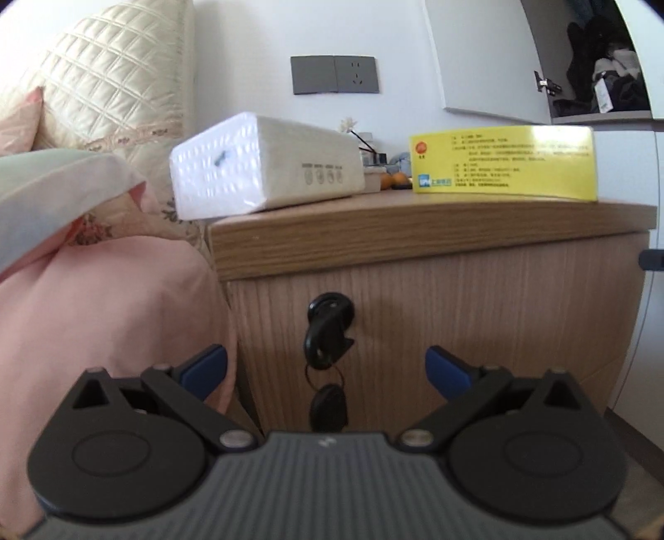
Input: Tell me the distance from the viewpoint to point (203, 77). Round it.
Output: Approx. 46 centimetres
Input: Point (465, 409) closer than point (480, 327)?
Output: Yes
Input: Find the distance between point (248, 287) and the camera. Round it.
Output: Approx. 14 centimetres
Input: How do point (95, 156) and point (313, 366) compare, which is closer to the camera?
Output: Point (313, 366)
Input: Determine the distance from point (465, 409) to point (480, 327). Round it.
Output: Approx. 11 centimetres
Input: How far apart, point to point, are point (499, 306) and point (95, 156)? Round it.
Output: Approx. 35 centimetres
